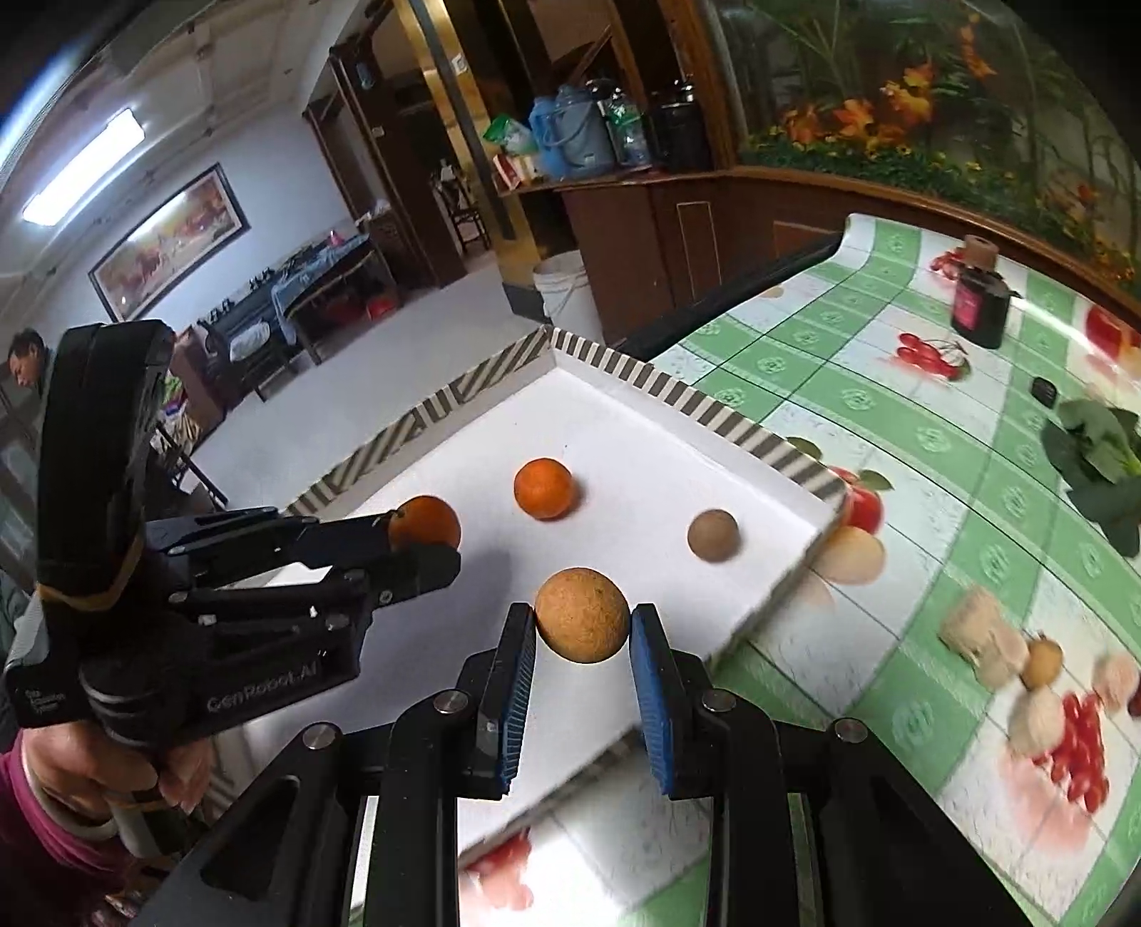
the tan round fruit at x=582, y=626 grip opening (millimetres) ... 28
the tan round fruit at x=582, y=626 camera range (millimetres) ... 111
